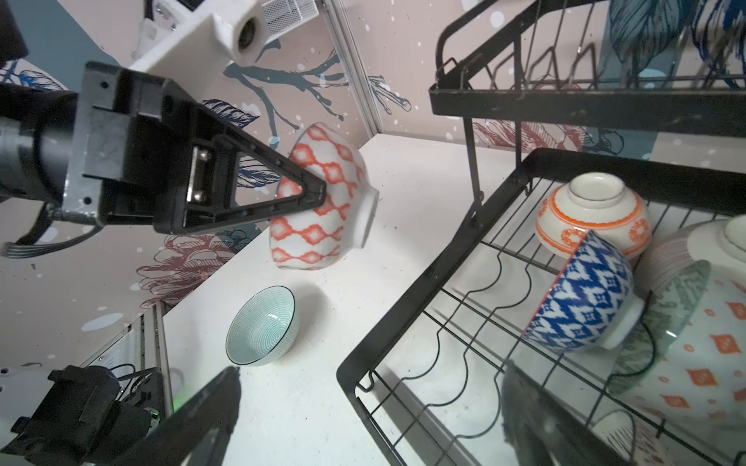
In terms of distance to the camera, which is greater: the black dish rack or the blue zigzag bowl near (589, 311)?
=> the blue zigzag bowl
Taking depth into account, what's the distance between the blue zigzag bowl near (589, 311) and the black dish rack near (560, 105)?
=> 14.9 cm
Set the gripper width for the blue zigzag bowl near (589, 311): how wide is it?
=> 6.7 cm
